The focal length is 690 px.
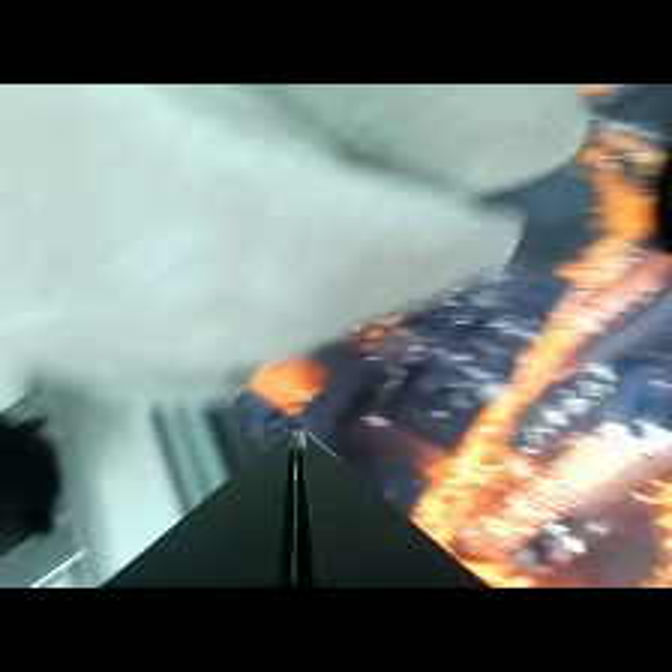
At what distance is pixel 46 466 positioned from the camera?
60.2cm

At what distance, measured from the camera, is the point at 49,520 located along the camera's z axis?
23.55 inches

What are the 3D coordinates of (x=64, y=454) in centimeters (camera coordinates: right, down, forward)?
(-20.8, 7.5, 62.9)

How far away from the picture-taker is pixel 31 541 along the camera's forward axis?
0.596 metres

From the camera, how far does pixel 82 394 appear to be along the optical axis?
67.6cm

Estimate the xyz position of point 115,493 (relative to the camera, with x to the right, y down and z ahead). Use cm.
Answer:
(-15.4, 10.5, 59.9)

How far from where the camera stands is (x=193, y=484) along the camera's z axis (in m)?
0.566

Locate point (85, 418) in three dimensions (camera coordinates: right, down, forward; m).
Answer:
(-0.198, 0.044, 0.659)

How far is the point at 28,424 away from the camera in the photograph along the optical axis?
0.615 meters

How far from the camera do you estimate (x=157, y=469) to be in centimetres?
59.0

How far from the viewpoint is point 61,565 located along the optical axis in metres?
0.573

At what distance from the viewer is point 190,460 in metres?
0.578
